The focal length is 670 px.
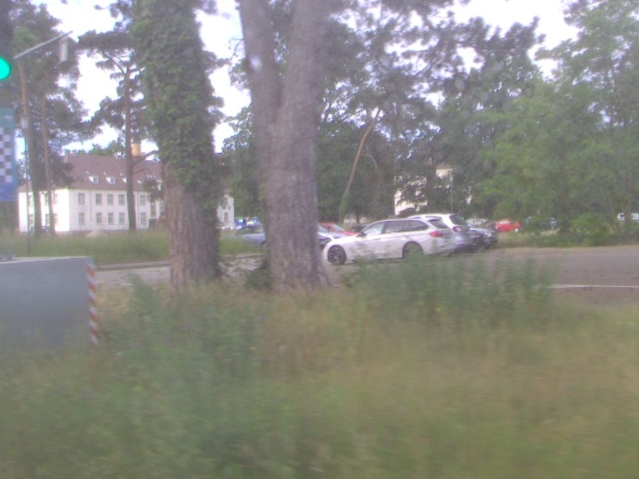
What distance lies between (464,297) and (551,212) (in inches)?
923

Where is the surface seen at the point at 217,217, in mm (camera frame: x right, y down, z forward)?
(-1402, -296, 9119)

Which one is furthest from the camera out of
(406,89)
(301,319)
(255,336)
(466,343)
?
(406,89)

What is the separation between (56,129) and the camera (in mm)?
74178

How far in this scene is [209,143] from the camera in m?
8.97

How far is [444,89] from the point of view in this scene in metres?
14.7

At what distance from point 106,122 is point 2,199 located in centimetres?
3632

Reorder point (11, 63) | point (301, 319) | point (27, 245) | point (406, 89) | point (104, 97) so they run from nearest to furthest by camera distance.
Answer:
point (11, 63) → point (301, 319) → point (406, 89) → point (27, 245) → point (104, 97)

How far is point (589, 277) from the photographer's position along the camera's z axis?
12.5m

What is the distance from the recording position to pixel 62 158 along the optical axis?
7387cm

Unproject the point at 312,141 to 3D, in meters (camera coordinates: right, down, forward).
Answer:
(-0.11, -1.32, 9.29)

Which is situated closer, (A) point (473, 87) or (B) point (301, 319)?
(B) point (301, 319)

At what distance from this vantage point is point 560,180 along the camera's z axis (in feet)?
87.4

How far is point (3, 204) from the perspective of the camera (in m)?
6.29

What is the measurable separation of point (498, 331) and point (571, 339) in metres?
0.63

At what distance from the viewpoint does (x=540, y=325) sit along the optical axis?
20.4 ft

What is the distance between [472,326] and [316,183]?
388cm

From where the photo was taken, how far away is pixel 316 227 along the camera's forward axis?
925cm

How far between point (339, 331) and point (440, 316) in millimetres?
1041

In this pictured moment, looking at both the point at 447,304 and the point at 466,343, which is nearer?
the point at 466,343

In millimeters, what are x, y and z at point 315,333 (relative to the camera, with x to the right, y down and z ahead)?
(-42, 871, 6405)

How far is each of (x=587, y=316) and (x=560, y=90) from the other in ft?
68.3
